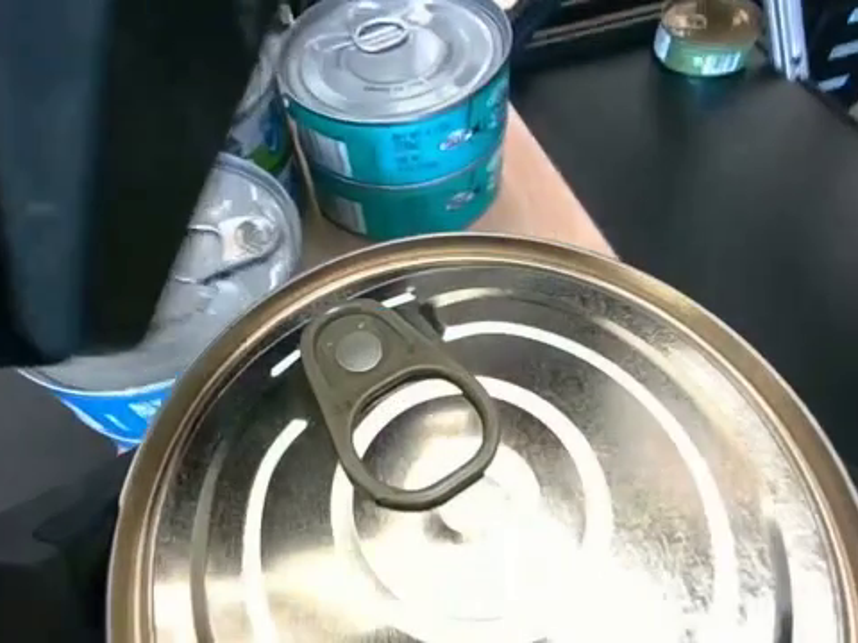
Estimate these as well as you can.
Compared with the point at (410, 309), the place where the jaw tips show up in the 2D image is lower.
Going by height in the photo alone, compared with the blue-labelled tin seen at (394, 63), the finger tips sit lower.
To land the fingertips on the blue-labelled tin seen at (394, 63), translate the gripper 0.02 meters left, 0.07 meters up and 0.13 meters forward.
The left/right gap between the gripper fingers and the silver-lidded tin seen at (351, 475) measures 0.02 meters left.
